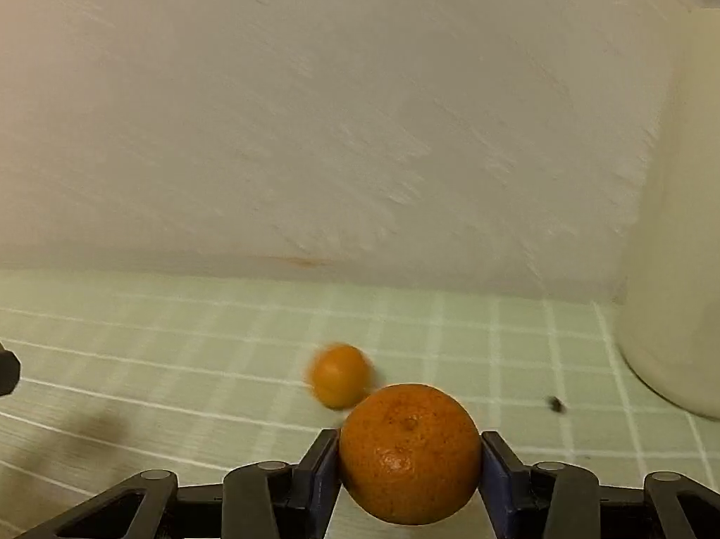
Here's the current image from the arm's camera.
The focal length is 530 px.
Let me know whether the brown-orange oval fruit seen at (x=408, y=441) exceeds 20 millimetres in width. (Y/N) Y
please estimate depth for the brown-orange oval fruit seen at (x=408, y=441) approx. 4.9 inches
